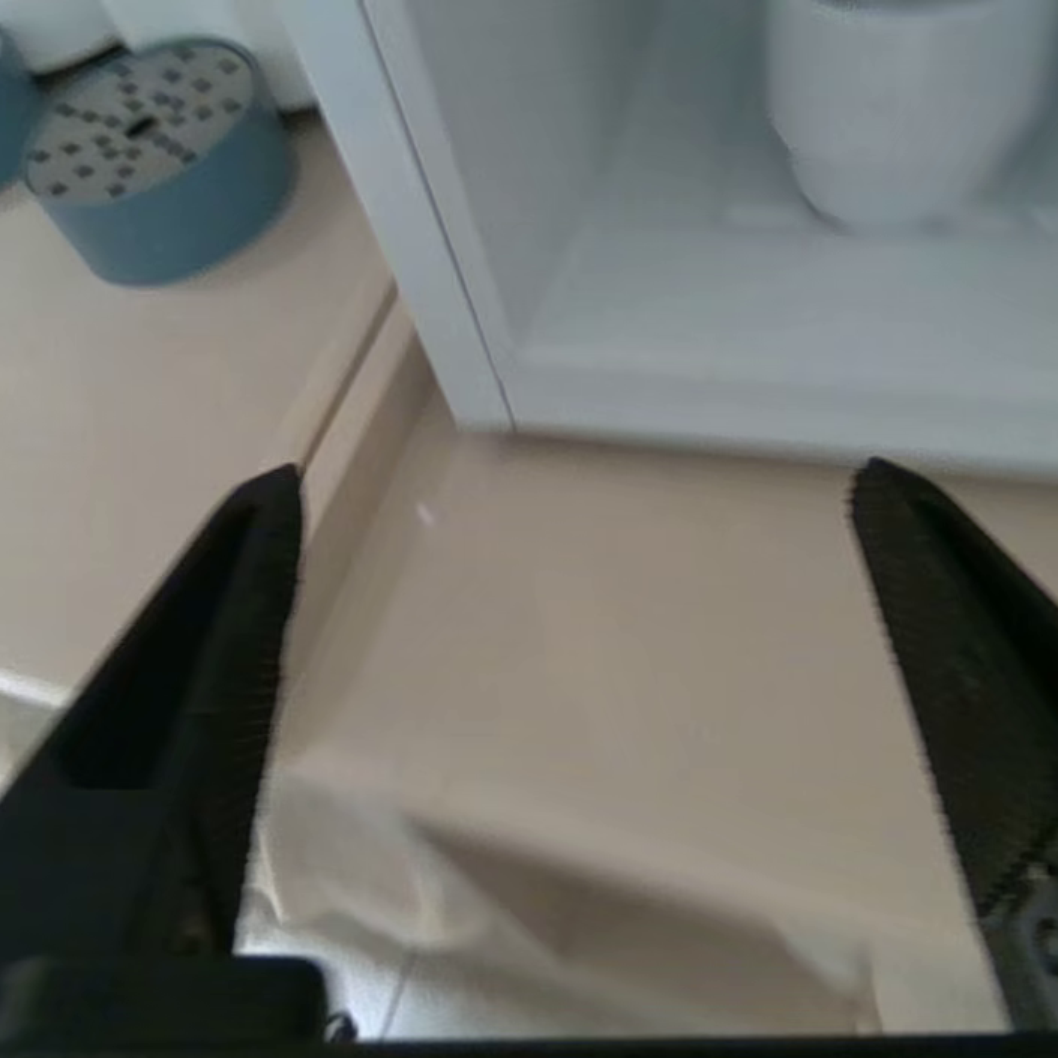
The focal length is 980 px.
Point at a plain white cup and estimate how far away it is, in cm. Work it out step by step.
Position in the image: (908, 80)
Edge pixels: (772, 114), (1039, 114)
Span in pixels = 1039 - 772 = 267 px
True span ≈ 7.2 cm
Depth = focal length × true span / span in pixels = 980 × 7.2 / 267 = 26.4 cm
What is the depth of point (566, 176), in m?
0.32
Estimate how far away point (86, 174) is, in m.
0.46
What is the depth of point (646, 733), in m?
0.29
